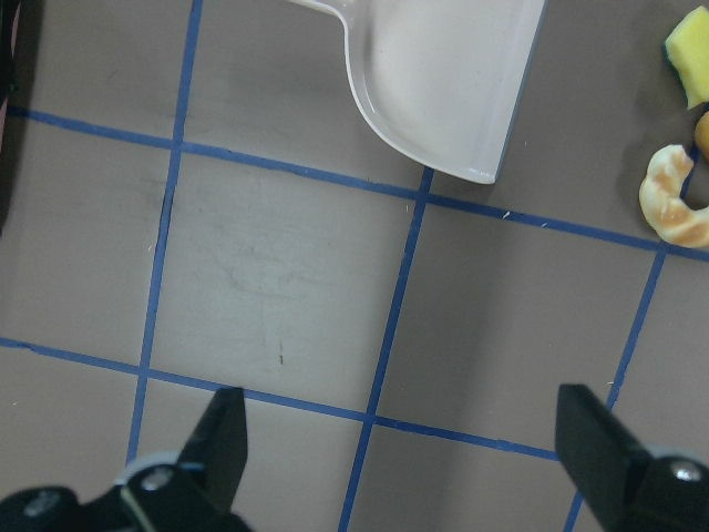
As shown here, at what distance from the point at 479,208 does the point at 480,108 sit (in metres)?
0.092

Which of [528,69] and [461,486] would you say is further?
[461,486]

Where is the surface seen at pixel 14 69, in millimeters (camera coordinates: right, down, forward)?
(-321, -180, 475)

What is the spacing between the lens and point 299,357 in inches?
20.70

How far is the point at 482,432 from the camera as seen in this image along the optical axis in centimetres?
53.9

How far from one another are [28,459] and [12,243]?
236 millimetres

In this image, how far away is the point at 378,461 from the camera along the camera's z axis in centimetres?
54.7

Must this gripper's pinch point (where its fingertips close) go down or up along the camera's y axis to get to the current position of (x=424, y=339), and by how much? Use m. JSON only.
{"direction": "down", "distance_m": 0.036}

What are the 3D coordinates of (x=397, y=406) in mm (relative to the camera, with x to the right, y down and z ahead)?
(34, 146, 534)

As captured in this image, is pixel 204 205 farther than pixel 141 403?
No

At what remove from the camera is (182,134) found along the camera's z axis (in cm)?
48.5

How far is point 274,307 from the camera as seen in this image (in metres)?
0.516

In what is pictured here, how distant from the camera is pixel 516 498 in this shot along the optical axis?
0.553m

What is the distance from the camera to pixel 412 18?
18.10 inches

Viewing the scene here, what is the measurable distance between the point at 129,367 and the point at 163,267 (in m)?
0.113

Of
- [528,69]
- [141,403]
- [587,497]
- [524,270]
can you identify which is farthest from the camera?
[141,403]

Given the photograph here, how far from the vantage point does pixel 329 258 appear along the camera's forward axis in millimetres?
505

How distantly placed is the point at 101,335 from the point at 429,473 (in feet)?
1.208

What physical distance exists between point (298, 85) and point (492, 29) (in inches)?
7.11

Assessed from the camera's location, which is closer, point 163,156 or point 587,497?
point 587,497

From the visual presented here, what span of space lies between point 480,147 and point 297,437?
345 mm

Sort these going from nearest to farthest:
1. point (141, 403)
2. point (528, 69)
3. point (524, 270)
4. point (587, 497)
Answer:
point (587, 497)
point (528, 69)
point (524, 270)
point (141, 403)

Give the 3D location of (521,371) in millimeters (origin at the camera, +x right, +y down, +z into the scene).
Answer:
(160, 108, 525)

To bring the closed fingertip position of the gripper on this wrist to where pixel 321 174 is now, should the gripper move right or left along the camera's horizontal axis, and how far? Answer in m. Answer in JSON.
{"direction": "left", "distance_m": 0.051}

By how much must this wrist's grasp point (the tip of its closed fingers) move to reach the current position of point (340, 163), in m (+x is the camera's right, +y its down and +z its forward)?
(-0.033, -0.134, 0.329)

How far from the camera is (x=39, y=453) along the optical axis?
1.813 feet

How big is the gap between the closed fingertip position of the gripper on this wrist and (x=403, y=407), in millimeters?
392
